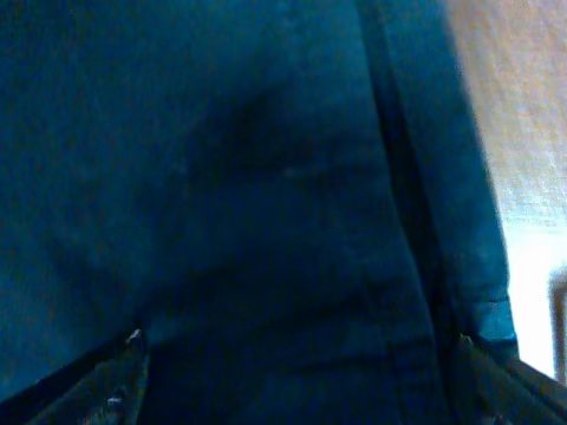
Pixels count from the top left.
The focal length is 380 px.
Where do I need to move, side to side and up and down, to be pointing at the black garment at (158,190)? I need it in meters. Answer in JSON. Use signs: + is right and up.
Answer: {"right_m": -0.034, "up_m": 0.037}
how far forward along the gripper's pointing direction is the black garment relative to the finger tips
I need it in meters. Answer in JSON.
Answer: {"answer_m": 0.016}
